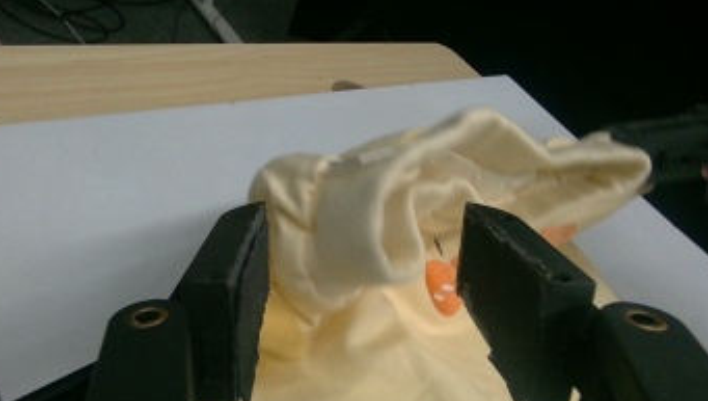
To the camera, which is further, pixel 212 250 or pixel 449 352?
pixel 449 352

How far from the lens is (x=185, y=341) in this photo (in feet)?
0.194

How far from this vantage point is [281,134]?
0.315m

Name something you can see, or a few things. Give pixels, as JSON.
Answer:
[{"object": "garment", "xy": [385, 200]}]

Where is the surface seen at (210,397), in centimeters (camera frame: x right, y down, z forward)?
(-2.4, 3.2, 7.2)

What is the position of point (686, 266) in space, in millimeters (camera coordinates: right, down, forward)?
(311, 63, 439)

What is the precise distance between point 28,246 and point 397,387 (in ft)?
0.577

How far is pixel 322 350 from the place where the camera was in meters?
0.200

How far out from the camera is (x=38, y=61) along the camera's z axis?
0.944ft

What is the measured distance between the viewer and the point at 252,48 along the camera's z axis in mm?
412

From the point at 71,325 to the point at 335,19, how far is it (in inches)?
57.88

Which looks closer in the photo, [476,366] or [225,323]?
[225,323]

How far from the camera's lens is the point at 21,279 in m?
0.177

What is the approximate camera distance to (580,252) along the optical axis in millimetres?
375

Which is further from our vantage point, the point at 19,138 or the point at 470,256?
the point at 19,138

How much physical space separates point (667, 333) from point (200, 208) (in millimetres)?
218

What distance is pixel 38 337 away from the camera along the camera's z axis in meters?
0.167

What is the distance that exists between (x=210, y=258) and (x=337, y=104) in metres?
0.308
